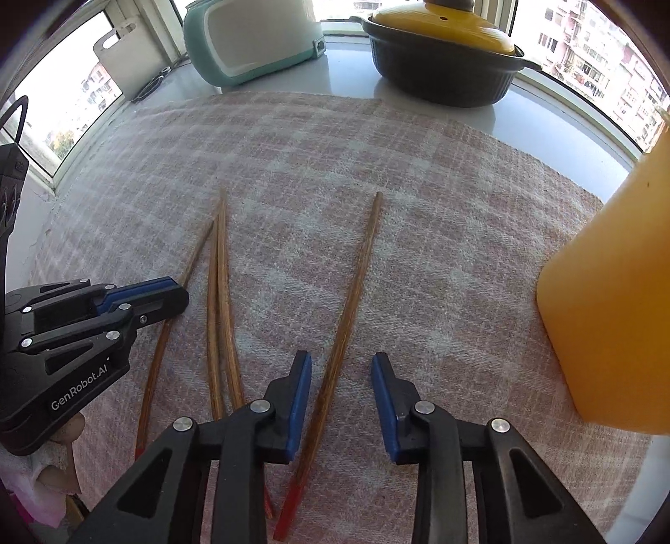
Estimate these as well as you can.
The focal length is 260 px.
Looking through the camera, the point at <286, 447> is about 6.1 cm away.
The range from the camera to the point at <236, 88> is 23.1 cm.
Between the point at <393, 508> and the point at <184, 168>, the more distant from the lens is the point at <184, 168>.
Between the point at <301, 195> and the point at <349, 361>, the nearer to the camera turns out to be the point at <349, 361>.
